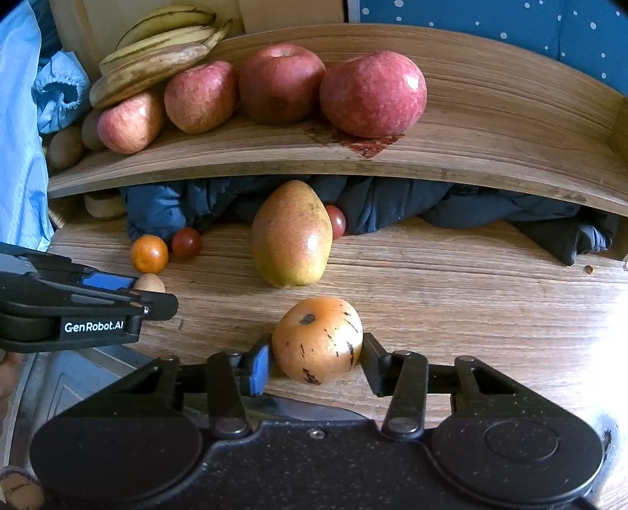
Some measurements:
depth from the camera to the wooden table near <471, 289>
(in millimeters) 184 millimeters
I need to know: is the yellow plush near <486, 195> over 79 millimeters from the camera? no yellow plush visible
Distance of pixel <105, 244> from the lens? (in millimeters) 253 millimeters
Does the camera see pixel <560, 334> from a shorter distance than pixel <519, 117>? yes
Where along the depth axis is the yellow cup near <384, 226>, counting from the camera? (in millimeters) no yellow cup in view
